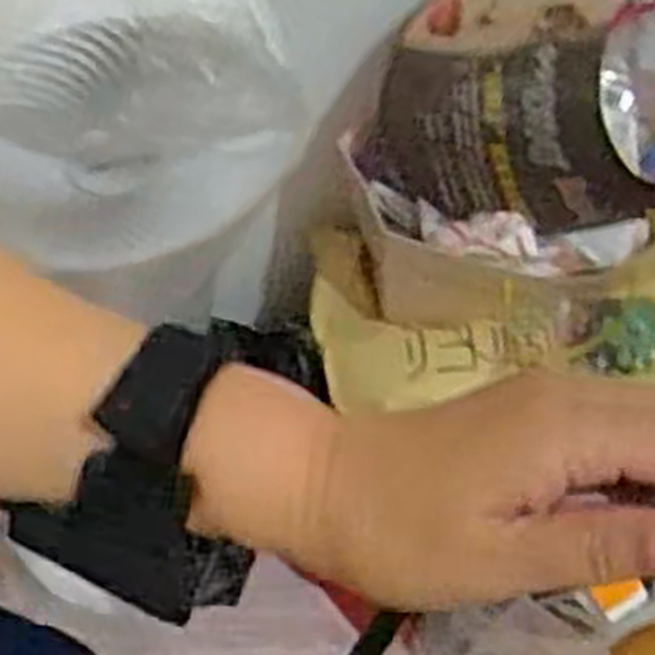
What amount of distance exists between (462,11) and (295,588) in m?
0.641

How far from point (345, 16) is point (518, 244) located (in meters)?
0.271

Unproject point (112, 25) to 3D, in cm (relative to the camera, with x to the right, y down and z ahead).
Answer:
(-11.4, -16.0, 61.9)

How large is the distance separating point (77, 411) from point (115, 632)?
937mm

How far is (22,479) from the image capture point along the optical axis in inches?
14.14

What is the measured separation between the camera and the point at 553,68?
33.58 inches

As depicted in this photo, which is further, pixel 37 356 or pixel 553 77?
pixel 553 77

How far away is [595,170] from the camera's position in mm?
914

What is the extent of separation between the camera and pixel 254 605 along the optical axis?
125.5 centimetres

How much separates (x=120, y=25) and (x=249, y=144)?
6.12 inches

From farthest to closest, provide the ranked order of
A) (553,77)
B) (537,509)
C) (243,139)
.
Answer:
(553,77), (243,139), (537,509)

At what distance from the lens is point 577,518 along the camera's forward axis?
327 mm

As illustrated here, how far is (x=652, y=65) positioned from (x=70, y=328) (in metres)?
0.755

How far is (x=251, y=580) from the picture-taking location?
1.262m

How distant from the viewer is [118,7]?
0.632 meters

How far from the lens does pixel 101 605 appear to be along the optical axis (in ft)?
4.043

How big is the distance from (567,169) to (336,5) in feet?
0.891

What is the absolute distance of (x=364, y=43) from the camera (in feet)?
3.581

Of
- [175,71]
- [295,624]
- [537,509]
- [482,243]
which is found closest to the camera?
[537,509]

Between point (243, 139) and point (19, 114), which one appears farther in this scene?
point (243, 139)

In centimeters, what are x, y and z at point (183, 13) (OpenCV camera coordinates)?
(-7.6, -16.6, 61.9)

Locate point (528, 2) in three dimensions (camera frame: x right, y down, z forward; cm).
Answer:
(15.9, -25.8, 93.6)
